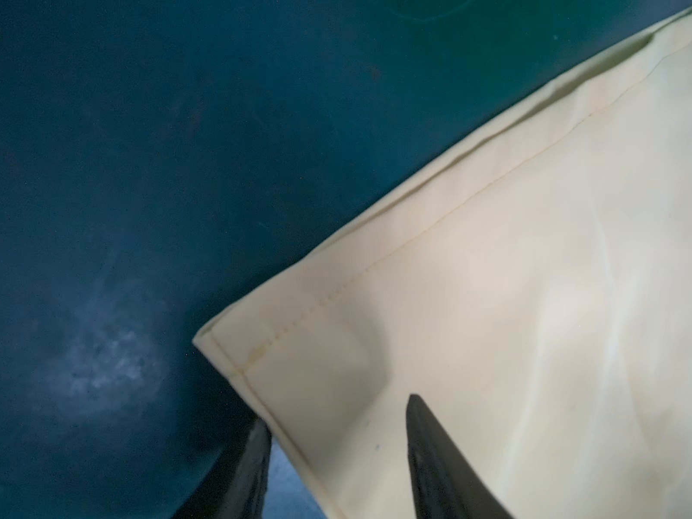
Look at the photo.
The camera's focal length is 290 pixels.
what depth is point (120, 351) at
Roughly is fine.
8 centimetres
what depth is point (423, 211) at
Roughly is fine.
10 centimetres
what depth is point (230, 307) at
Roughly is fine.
9 centimetres
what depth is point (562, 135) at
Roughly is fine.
12 centimetres
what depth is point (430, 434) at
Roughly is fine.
8 centimetres
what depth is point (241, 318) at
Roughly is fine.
8 centimetres
